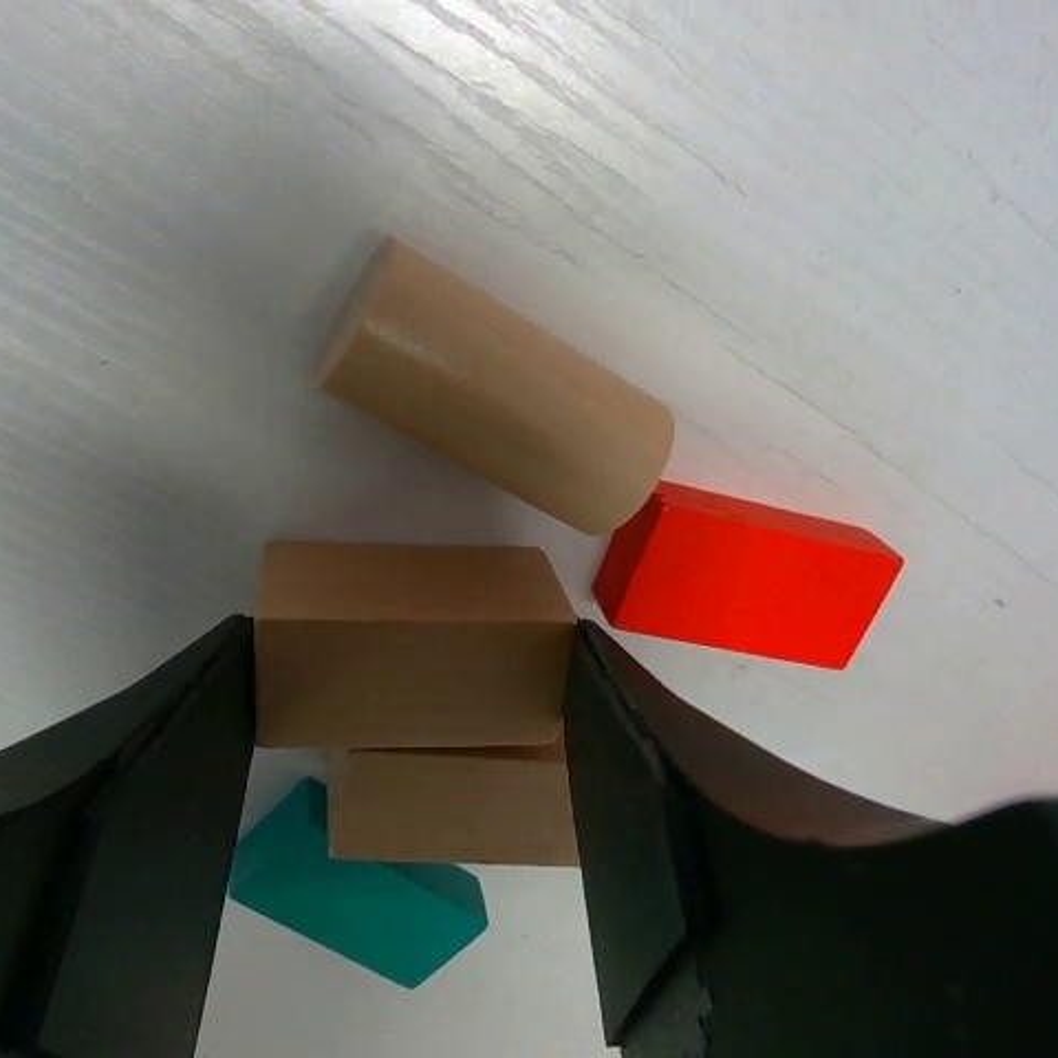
Which should a helper touch first if told to work through the objects from right to left in this photo, the tan cylinder near x=494, y=386 or the red block near x=748, y=578?
The red block
If the robot grabbed the red block near x=748, y=578 when it meant to grab the tan cylinder near x=494, y=386, did it err to the right or left?
Right
To look directly at the teal wedge near x=358, y=889, should a person facing the camera head-on turn right or left?
Right
